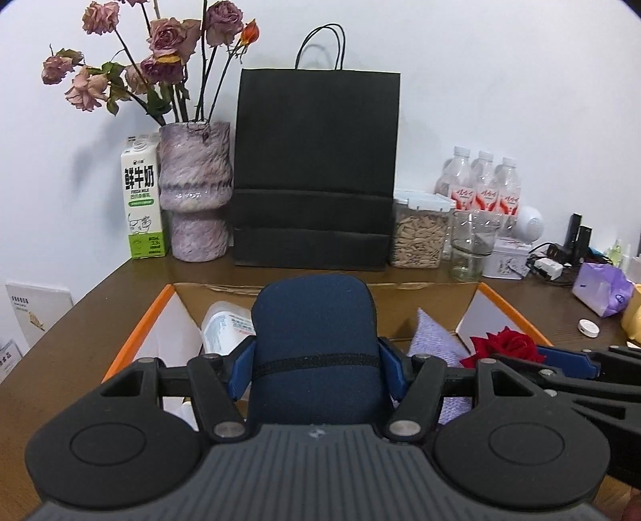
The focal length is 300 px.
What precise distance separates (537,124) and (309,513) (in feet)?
2.617

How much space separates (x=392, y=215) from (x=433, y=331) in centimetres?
30.5

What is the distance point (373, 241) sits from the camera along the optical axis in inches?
19.47

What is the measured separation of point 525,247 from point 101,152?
947 mm

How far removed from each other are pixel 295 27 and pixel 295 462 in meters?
0.646

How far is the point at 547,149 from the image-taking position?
1.734ft

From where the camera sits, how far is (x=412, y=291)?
30.3cm

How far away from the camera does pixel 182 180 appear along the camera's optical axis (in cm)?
43.8

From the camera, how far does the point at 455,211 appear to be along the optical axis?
0.508 m

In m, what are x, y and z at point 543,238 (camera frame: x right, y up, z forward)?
(0.589, 0.077, 0.621)

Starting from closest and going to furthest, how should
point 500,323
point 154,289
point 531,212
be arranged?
1. point 500,323
2. point 154,289
3. point 531,212

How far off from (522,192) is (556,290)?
0.828 ft

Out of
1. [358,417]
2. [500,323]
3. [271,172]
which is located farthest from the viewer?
[271,172]

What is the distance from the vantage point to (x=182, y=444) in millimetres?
50

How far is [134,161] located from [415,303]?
518mm

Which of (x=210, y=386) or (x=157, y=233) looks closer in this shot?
(x=210, y=386)

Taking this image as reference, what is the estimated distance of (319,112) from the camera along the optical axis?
423 millimetres

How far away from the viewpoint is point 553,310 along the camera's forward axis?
390mm

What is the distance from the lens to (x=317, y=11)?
42.9 cm

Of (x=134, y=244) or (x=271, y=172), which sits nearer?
(x=271, y=172)

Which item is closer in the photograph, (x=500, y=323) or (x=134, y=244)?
(x=500, y=323)

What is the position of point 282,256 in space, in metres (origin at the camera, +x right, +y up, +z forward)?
(-0.060, 0.019, 0.503)

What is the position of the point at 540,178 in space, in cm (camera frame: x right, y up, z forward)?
(54.4, 22.0, 55.9)
